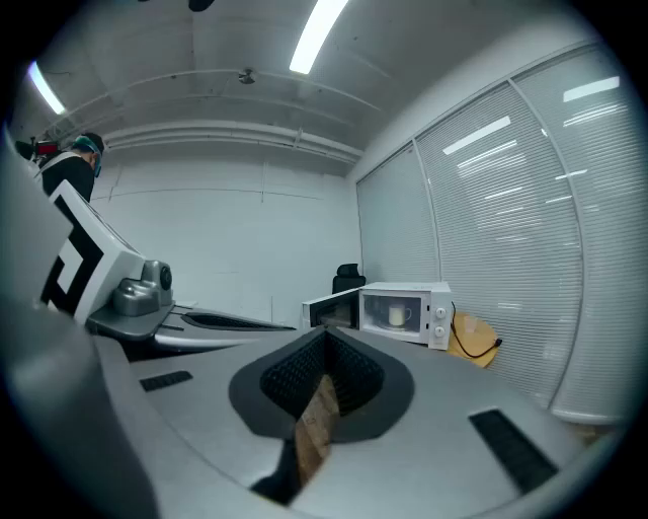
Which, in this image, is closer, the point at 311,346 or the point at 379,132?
the point at 311,346

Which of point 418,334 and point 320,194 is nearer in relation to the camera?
point 418,334

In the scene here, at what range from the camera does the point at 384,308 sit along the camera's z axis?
98.9 centimetres

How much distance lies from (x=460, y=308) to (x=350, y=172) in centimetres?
242.4

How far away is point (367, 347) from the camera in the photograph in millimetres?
77

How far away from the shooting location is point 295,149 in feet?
6.257

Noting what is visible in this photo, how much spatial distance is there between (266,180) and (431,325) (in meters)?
2.463

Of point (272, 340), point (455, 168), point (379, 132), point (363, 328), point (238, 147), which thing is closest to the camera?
point (272, 340)

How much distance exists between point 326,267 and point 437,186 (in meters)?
1.721

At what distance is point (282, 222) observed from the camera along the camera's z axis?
2107mm

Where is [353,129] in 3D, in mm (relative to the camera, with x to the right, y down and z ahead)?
(494, -2196, 2175)

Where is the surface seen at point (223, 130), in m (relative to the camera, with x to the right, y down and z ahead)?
(-1.290, -1.595, 1.388)

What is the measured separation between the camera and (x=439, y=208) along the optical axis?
3.771 ft

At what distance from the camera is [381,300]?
38.57 inches

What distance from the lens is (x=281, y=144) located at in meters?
1.809

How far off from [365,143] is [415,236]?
167.0 cm

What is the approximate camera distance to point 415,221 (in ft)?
4.616

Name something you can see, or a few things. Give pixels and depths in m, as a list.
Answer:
- microwave [405,313]: 0.729 m
